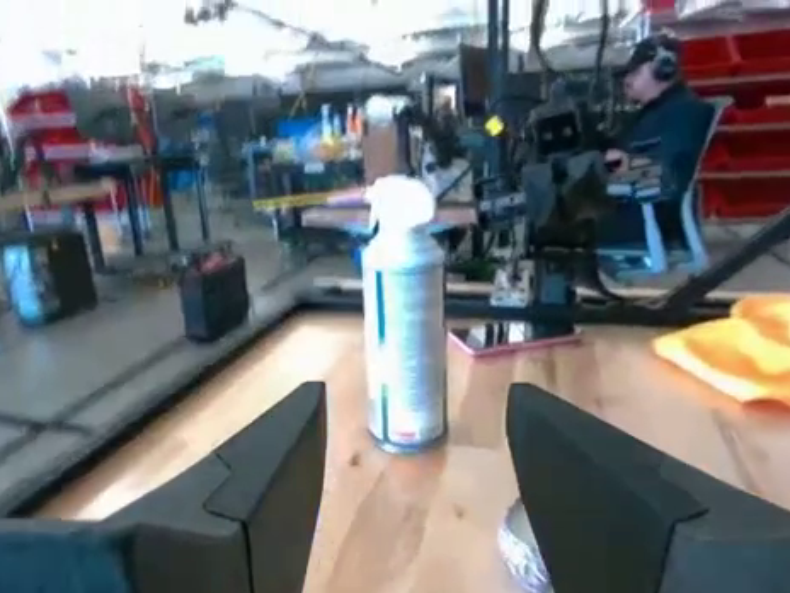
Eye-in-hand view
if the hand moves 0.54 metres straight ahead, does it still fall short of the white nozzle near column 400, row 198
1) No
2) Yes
1)
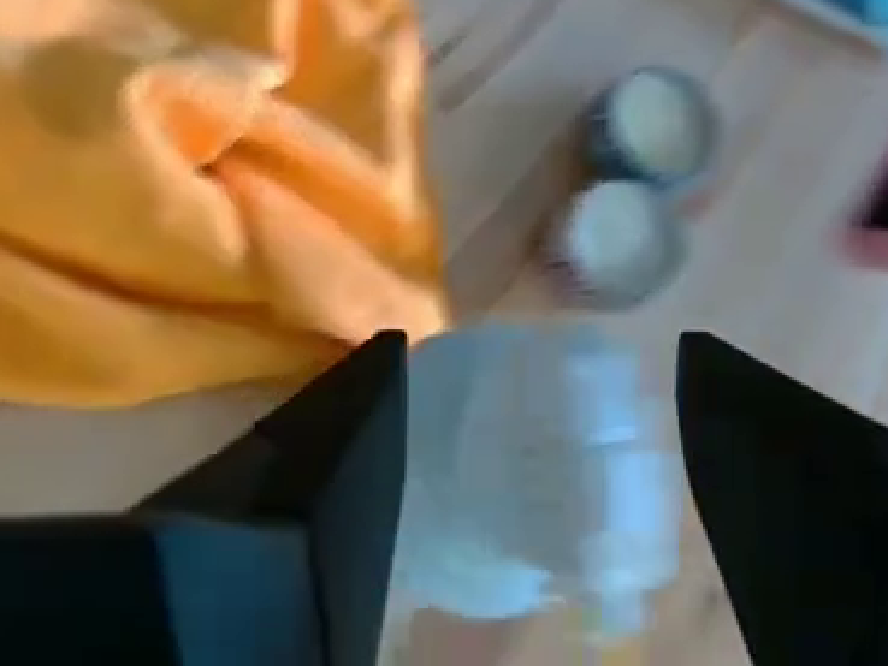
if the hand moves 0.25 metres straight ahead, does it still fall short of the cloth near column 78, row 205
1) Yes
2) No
2)
